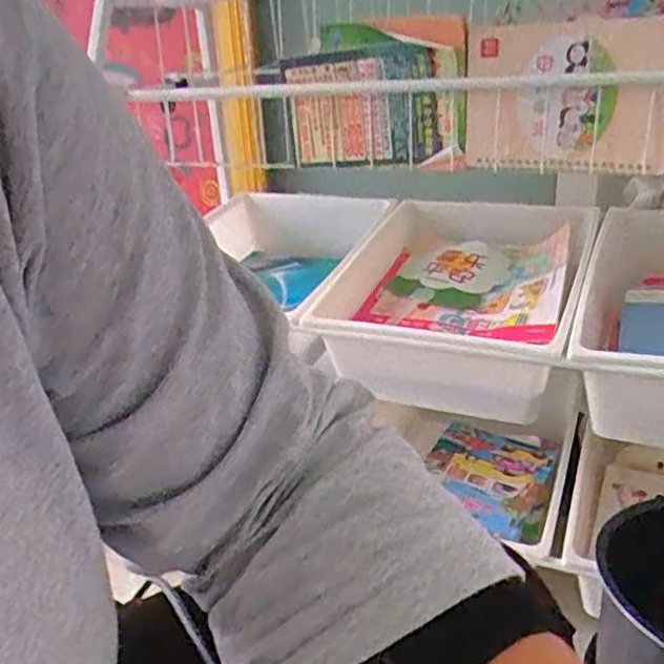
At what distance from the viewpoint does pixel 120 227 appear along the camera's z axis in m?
0.200

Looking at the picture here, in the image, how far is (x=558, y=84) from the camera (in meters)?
0.660

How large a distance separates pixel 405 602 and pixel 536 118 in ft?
1.853

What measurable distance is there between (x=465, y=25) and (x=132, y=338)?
594 millimetres

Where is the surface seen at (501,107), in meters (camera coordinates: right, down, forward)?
(0.172, -0.227, 0.668)

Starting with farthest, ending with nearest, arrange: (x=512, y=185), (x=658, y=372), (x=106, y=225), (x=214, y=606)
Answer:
(x=512, y=185) → (x=658, y=372) → (x=214, y=606) → (x=106, y=225)

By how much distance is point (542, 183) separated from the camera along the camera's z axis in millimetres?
816

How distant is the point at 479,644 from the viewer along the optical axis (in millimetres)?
216

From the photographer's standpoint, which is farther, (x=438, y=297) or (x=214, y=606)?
(x=438, y=297)

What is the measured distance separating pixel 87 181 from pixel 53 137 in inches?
0.59

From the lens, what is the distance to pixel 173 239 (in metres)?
0.219

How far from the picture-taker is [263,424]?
24.4 cm

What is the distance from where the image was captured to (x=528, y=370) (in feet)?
2.168

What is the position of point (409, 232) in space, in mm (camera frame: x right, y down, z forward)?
(118, -151, 1008)

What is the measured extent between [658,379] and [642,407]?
45 millimetres

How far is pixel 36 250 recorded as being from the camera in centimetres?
18.1

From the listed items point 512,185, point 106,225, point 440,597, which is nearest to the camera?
point 106,225

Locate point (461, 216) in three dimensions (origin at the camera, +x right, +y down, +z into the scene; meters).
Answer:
(0.184, -0.163, 0.935)

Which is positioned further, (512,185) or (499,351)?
(512,185)

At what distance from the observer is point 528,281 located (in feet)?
2.805

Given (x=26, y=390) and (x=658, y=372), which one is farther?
(x=658, y=372)

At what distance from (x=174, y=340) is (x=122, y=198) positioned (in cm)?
4.9
